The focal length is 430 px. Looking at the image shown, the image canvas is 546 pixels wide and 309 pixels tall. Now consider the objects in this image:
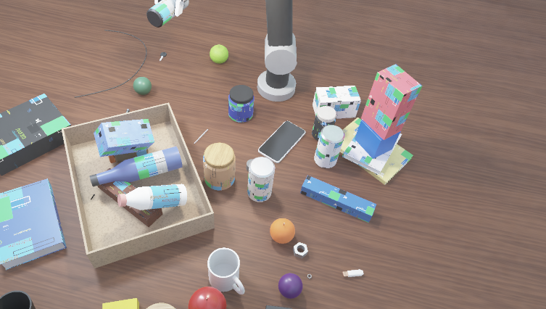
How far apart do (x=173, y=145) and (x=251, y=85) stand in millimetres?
356

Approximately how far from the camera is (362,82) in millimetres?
1507

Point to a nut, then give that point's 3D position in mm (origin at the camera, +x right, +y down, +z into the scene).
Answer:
[301,246], at (71, 233, 1090)

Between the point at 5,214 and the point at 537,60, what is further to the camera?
the point at 537,60

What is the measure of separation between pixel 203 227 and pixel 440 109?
0.885 m

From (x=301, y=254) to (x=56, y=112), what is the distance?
801 mm

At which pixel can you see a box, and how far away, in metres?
[390,101], 1.108 metres

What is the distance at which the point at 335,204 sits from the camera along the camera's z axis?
1.164 m

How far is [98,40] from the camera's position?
60.29 inches

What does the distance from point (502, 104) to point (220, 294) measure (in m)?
1.154

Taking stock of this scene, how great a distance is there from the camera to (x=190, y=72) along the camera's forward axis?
146.8cm

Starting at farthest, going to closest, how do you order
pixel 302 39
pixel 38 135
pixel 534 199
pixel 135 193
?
pixel 302 39
pixel 534 199
pixel 38 135
pixel 135 193

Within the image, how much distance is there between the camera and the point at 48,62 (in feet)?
4.723

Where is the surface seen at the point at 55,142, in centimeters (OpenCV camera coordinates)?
(-61.3, -3.4, 121.0)

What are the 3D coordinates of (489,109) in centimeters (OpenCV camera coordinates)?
(72.4, -14.9, 147.3)

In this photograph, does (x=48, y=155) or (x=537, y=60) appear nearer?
(x=48, y=155)

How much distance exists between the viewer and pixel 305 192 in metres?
1.186

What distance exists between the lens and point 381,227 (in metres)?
1.154

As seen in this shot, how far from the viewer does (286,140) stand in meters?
1.304

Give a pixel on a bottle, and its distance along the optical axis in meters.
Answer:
[141, 167], 1.111 meters

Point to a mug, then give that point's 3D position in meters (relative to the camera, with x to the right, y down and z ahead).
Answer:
[225,267], at (-0.116, 0.273, 1.043)
